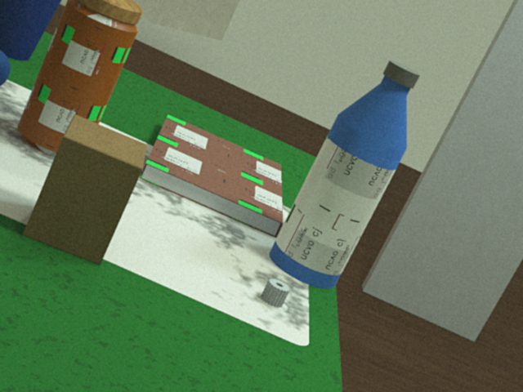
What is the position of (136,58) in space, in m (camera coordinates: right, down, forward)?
(-0.630, -0.696, 4.970)

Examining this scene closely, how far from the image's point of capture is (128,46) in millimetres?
888

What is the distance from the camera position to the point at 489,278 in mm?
3213

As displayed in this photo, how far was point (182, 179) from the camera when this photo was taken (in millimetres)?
952

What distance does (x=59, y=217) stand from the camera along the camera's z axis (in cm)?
71.8

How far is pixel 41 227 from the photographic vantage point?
0.719m

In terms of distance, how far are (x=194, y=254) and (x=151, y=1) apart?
5308 mm

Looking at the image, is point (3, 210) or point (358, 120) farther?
point (358, 120)

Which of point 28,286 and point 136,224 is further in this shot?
point 136,224

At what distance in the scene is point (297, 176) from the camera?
4.008 ft

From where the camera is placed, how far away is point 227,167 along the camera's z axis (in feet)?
3.475

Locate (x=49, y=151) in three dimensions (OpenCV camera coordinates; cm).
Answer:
(-19.3, -4.1, 89.6)

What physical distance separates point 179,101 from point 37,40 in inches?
8.94

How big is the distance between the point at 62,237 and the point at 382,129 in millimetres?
296

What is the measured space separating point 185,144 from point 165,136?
0.075 ft

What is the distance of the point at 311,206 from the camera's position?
0.877m

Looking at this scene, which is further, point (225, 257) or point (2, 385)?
point (225, 257)

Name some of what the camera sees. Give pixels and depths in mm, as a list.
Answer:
- bottle (346, 182): 861 mm
- box (87, 189): 712 mm
